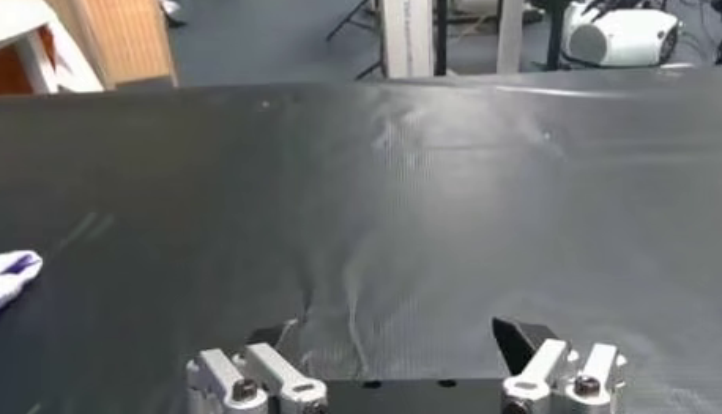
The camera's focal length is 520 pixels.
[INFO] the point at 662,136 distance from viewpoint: 17.4 in
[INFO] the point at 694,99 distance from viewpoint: 19.4 in
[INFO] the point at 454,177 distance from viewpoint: 16.3 in
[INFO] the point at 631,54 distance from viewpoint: 98.6 in
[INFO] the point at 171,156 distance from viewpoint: 18.6 in
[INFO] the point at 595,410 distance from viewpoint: 5.5 in
